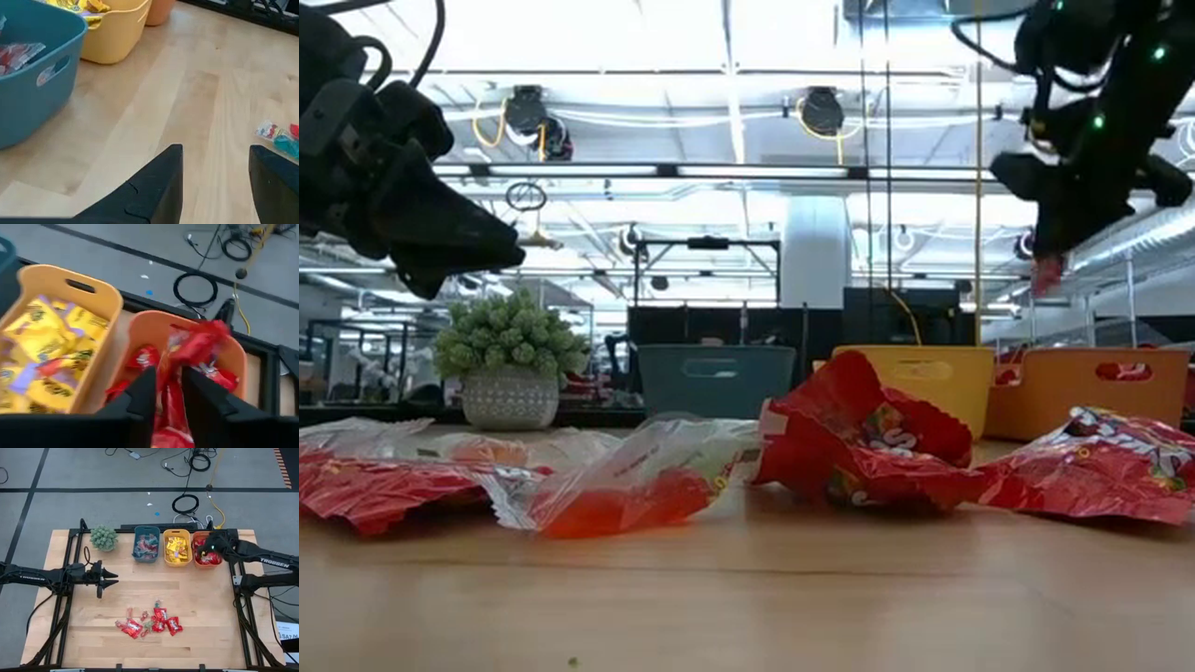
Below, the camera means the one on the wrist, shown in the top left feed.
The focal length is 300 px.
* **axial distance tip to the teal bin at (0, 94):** 9 cm.
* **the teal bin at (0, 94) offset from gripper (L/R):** 14 cm left.
